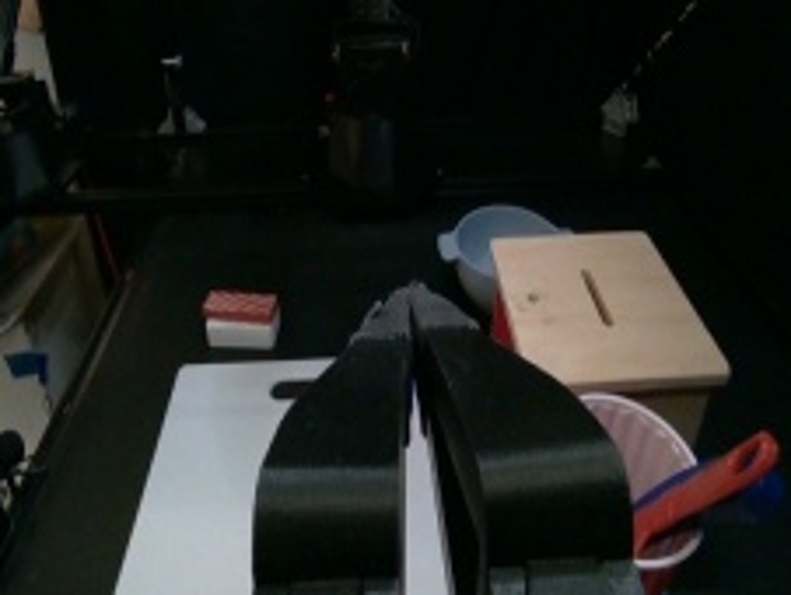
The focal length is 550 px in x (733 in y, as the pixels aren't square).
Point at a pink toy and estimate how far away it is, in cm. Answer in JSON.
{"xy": [246, 320], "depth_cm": 57.7}
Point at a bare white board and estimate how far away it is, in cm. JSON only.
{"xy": [215, 523], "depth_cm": 44.2}
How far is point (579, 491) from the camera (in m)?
0.071
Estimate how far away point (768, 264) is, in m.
0.637
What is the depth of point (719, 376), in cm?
40.6
